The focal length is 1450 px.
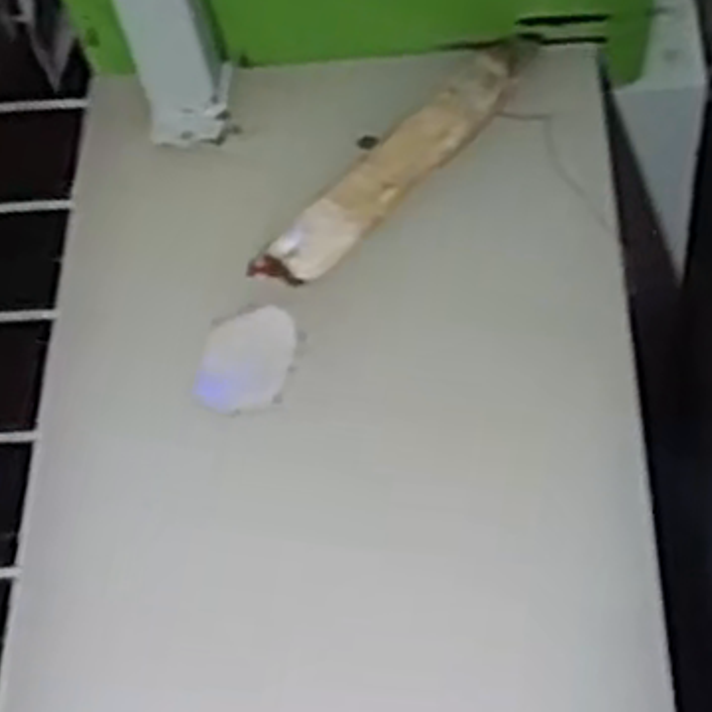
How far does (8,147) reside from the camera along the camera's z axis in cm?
85.0

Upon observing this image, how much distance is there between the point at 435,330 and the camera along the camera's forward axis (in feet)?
1.959

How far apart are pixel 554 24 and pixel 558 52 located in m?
0.013

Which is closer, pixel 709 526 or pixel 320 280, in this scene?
pixel 320 280

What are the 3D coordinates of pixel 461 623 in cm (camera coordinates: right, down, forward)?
(3.9, 10.0, 54.7)

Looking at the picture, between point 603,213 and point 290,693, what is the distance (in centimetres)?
23.7

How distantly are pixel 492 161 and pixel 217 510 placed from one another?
19.4 centimetres

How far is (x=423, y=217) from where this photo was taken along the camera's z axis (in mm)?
614

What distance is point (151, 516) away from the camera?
1.808 ft

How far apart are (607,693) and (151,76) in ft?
1.076

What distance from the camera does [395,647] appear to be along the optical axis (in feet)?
1.786

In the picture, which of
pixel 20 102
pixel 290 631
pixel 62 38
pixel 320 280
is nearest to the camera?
pixel 290 631

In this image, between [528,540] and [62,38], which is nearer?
[528,540]

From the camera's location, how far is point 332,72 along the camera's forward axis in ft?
2.173

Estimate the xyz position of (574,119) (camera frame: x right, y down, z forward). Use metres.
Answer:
(0.097, -0.105, 0.638)

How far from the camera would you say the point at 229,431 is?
1.885ft

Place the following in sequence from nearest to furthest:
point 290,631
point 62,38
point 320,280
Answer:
point 290,631 < point 320,280 < point 62,38

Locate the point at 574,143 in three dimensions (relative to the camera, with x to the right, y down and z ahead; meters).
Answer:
(0.096, -0.094, 0.633)

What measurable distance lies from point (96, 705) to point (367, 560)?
0.108 metres

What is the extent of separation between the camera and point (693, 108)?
2.294 feet

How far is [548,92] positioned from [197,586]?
26.7 centimetres

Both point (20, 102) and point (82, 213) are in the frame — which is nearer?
point (82, 213)

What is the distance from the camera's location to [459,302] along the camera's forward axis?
60.4cm
